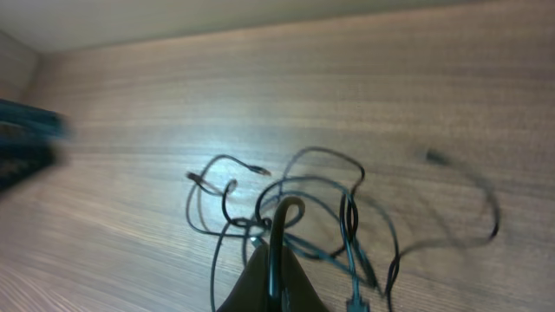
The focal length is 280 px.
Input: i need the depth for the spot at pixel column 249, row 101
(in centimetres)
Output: That's 43.4 centimetres.
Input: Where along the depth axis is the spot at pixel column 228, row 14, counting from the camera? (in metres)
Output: I'd estimate 0.475 metres.
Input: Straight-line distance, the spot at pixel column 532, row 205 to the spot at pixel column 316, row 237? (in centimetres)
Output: Best guess: 21.2 centimetres.
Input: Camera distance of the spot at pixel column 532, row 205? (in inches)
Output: It's 10.4 inches away.
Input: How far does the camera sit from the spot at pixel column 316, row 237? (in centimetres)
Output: That's 33.2 centimetres.
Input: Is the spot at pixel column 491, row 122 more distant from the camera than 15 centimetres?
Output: yes
